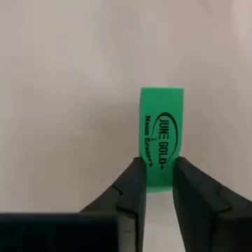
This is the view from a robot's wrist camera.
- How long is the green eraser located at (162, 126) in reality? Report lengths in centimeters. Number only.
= 4.5
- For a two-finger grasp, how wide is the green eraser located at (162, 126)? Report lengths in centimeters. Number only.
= 1.9
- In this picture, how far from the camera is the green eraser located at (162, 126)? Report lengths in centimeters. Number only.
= 9.7
